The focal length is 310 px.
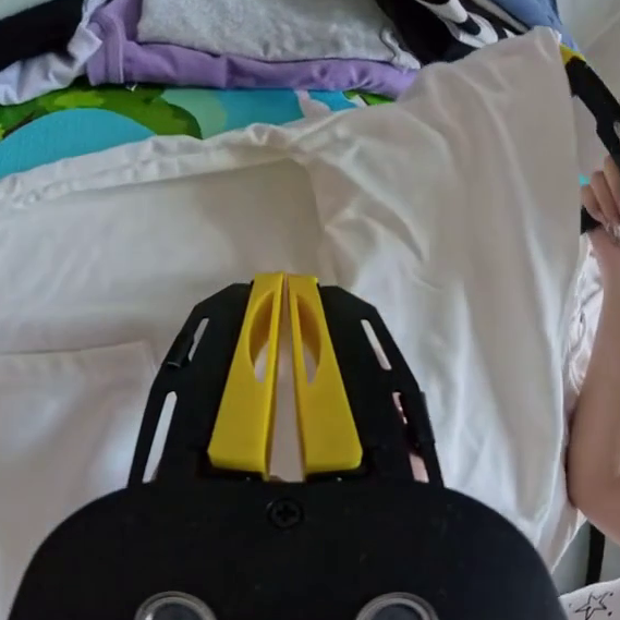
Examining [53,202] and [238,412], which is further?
[53,202]

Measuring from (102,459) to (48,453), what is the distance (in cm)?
3.4

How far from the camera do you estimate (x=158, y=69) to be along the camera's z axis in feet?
0.627

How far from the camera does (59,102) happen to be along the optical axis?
172 mm

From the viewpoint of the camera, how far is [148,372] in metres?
0.155

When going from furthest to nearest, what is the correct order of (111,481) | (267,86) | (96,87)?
(267,86)
(96,87)
(111,481)

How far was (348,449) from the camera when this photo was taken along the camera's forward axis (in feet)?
0.218

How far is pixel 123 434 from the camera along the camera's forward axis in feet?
0.453

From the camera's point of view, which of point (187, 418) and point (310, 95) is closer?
point (187, 418)

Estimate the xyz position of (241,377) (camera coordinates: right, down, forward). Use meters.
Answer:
(-0.018, 0.018, 0.080)

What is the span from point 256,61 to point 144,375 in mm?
289

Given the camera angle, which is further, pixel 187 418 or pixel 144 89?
pixel 144 89

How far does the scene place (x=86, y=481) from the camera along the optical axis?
0.124 meters

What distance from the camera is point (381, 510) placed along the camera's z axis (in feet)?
0.168

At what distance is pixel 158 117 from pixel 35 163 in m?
0.111

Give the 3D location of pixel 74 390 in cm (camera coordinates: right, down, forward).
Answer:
(-12.8, 4.8, 13.7)

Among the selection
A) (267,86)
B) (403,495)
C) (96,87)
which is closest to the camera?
(403,495)

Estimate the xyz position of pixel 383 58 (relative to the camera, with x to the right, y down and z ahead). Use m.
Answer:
(0.089, -0.285, 0.272)

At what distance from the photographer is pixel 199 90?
0.747ft

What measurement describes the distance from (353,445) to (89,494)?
0.504 feet

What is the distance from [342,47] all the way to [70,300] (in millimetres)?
356

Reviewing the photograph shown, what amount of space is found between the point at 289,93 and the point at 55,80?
9.19 inches

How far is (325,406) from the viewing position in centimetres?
7.5
